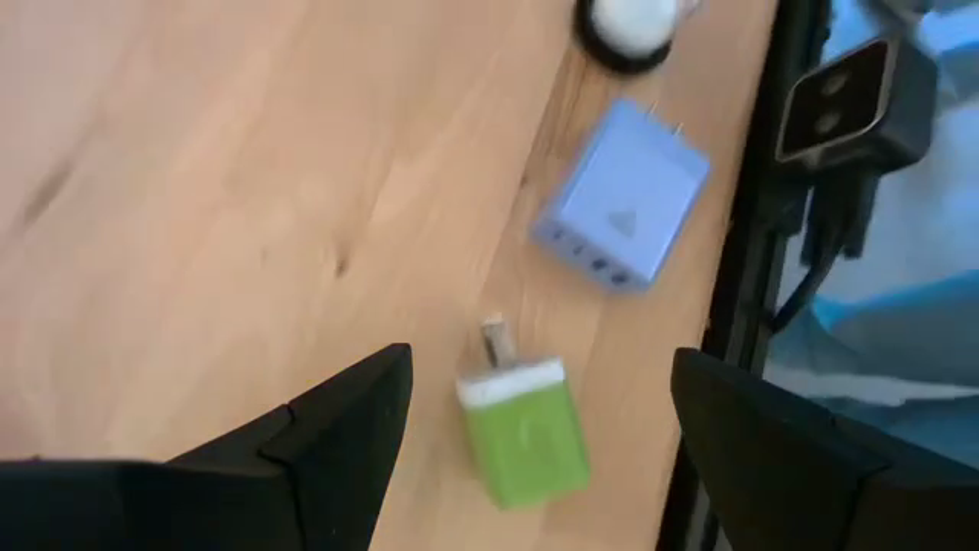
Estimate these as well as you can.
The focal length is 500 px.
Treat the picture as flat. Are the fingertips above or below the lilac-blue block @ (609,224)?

below

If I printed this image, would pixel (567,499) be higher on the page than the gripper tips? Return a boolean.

false

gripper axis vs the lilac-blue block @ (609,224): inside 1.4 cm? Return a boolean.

false

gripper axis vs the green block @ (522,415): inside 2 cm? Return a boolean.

false

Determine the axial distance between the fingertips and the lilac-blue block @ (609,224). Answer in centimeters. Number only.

7.0

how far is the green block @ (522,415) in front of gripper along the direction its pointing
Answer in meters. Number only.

0.026

